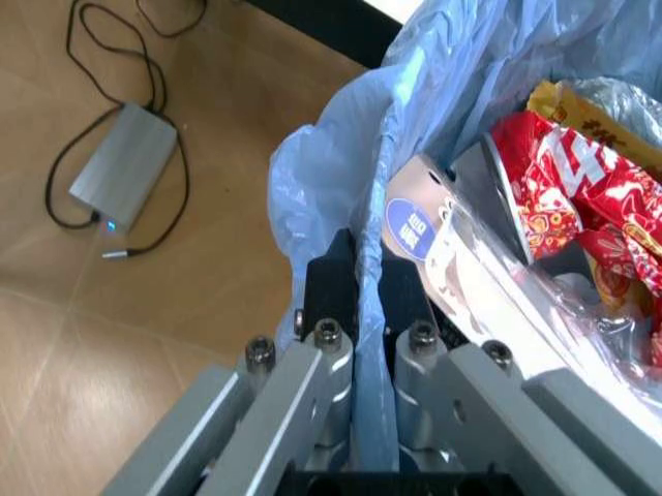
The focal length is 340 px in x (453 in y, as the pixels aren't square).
- pixel of the yellow wrapper: (564,110)
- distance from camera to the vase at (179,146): Vase not found
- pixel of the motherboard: Not in frame
